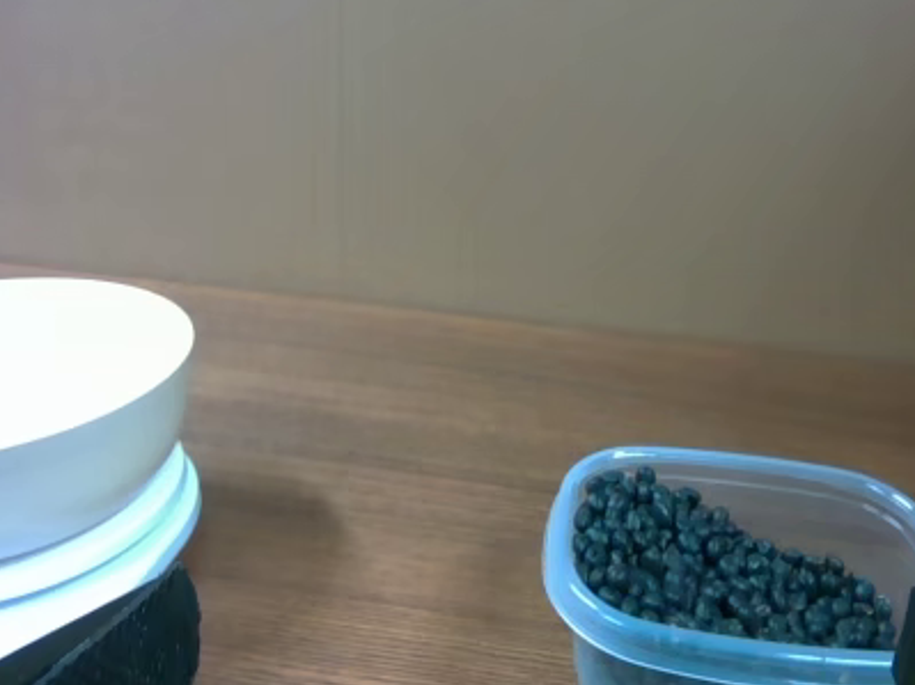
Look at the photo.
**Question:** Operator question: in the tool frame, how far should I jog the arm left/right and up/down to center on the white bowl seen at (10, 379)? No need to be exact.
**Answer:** left: 0.28 m and down: 0.10 m

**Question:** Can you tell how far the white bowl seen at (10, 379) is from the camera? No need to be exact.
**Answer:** 0.37 m

